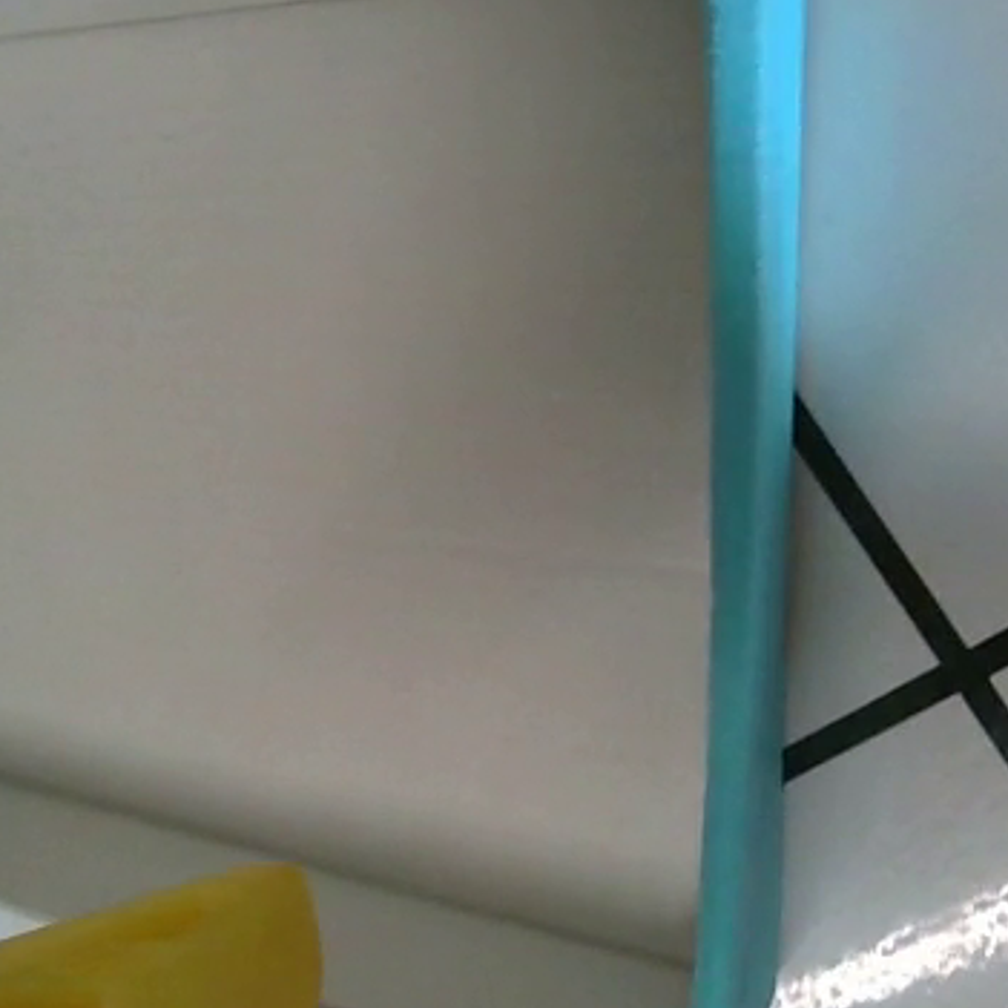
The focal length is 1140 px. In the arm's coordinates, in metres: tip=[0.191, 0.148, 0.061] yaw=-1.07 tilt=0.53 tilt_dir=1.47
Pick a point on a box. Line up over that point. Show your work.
Box: pixel (274, 285)
Spot straight below the gripper: (843, 717)
Error right in the image: about -0.084 m
Error up in the image: about 0.055 m
Image right, in the arm's axes = (cos(yaw), sin(yaw)) = (cos(-1.07), sin(-1.07)) = (0.480, -0.877)
Image up, in the arm's axes = (-sin(yaw), cos(yaw)) = (0.877, 0.480)
Move = error right * image right + error up * image up = -0.084 * (0.480, -0.877) + 0.055 * (0.877, 0.480) = (0.008, 0.100) m
Goal = tip + move = (0.191, 0.148) + (0.008, 0.100) = (0.199, 0.248) m
Length of the move = sqrt(0.008^2 + 0.100^2) = 0.100 m
Lined up to begin with (within 0.02 m)? 0.100 >= 0.02, so no
